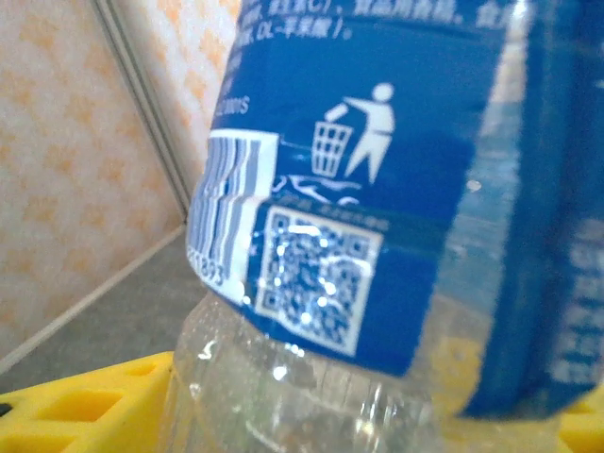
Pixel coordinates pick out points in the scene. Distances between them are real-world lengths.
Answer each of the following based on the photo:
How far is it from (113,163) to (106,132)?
0.202ft

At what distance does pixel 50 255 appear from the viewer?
674mm

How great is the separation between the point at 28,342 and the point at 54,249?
0.16 m

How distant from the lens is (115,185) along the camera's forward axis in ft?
2.42

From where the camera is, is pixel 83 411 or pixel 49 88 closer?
pixel 83 411

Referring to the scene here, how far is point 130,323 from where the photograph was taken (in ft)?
2.00

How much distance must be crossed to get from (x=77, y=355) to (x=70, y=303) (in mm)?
195

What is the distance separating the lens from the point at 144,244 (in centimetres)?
83.0

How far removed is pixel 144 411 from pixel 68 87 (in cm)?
72.7

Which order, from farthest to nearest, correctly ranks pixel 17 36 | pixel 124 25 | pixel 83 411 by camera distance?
1. pixel 124 25
2. pixel 17 36
3. pixel 83 411

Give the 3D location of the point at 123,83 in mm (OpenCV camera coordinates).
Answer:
(-346, -265, 692)

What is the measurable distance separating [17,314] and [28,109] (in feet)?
1.19

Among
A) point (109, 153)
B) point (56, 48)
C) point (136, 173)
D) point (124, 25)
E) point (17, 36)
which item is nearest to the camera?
point (17, 36)

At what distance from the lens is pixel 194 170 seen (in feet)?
2.62

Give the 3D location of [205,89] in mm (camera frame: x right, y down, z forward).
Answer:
(-172, -229, 628)

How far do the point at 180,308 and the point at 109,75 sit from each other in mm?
443

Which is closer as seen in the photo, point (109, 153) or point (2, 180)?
point (2, 180)

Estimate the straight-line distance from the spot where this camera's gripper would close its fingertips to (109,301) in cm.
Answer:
67.3

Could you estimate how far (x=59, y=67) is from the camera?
605 mm

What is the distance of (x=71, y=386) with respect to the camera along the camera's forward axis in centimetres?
6.8

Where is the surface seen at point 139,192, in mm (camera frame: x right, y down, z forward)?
(-356, -65, 785)

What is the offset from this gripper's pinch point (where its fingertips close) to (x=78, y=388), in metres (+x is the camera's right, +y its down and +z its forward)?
(-0.042, -0.005, -0.026)

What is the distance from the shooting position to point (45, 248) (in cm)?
66.5

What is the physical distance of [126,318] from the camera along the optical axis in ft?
2.04

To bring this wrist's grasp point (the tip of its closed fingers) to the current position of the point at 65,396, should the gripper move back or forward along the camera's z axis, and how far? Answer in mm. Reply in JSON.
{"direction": "back", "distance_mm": 29}

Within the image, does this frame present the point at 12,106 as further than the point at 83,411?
Yes

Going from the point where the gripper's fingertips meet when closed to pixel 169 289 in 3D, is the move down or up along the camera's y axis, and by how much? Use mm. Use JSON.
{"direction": "down", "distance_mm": 83}
